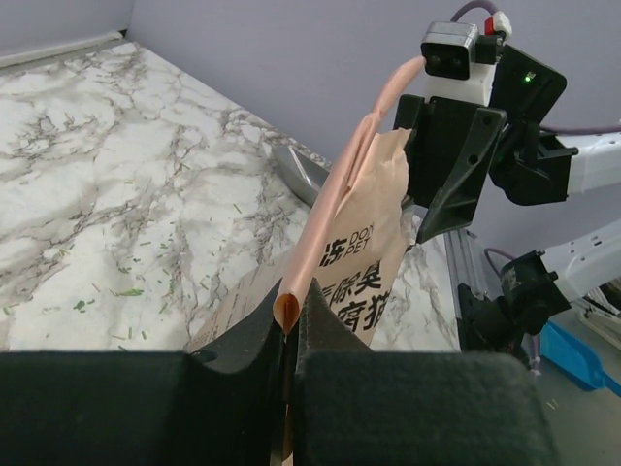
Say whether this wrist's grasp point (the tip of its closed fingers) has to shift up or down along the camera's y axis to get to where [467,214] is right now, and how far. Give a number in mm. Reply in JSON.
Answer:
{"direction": "up", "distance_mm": 40}

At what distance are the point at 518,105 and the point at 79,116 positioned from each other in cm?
51.6

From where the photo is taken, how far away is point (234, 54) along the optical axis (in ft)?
2.337

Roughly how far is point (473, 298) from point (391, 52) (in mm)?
447

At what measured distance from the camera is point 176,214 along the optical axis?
45.2 centimetres

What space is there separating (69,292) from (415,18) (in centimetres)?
63.2

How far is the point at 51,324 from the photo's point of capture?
301mm

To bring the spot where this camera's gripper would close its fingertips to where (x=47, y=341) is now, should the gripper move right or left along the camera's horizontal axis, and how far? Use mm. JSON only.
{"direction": "left", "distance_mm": 200}

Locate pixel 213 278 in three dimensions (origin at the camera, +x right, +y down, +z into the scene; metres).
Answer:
(-0.109, 0.043, 0.414)

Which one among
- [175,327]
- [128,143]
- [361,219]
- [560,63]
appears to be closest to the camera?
[361,219]

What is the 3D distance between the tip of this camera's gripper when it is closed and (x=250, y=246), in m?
0.338

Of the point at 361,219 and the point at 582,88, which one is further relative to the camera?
the point at 582,88

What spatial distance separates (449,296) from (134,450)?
0.658 meters

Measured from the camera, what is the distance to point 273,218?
1.763 feet

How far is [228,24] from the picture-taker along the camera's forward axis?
0.686 m

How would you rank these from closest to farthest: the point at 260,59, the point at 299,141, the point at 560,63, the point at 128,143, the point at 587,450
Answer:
the point at 128,143
the point at 587,450
the point at 560,63
the point at 260,59
the point at 299,141

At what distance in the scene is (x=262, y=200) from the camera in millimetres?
556

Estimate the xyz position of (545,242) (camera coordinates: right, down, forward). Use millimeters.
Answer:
(497, 9, 810)

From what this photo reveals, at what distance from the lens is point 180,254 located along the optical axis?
0.414 metres

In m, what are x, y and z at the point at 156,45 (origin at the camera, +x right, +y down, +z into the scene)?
(-0.306, -0.374, 0.732)

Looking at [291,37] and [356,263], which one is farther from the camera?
[291,37]

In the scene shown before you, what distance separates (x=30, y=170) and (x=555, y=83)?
536 mm

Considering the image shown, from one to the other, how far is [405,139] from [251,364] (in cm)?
14.4

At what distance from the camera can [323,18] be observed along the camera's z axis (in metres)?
0.650

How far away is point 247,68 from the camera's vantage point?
721 mm

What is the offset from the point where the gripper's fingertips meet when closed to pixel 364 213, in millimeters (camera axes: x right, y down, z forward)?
(29, -29, 16)
